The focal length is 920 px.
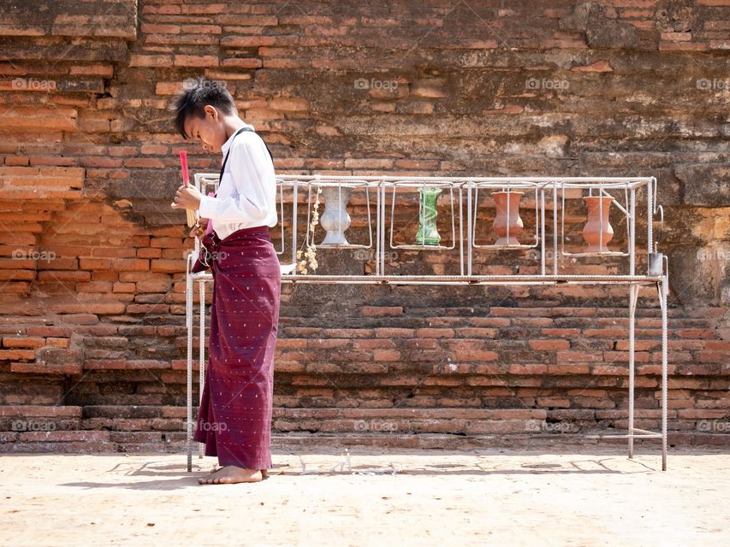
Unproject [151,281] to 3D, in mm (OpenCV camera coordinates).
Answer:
(-1360, 52, 5847)

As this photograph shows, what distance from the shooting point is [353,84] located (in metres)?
5.98

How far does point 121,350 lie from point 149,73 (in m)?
1.79

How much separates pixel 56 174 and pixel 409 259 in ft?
7.50

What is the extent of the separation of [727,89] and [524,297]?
1.97 meters

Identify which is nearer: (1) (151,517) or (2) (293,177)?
(1) (151,517)

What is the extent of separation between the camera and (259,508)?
3.44 m

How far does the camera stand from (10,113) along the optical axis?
578 cm

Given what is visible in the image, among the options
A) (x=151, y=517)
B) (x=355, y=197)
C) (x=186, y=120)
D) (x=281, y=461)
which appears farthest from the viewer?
(x=355, y=197)

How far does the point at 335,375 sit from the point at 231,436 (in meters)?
1.77

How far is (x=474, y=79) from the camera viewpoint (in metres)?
6.04

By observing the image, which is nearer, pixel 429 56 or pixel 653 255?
pixel 653 255

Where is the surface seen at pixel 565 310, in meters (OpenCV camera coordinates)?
(1.28, 0.24, 5.86)

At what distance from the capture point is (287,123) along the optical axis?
595 centimetres

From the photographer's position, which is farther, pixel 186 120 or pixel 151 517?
pixel 186 120

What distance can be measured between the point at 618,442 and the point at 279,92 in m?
3.09

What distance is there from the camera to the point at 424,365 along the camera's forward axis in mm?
5678

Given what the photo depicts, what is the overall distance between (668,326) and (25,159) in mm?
4216

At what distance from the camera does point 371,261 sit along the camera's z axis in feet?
19.6

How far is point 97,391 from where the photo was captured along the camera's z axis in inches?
224

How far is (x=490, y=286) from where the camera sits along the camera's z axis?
5.99 metres

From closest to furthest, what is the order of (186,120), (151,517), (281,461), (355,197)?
(151,517) → (186,120) → (281,461) → (355,197)

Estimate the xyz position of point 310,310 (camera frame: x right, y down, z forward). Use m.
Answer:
(-0.35, 0.24, 5.90)
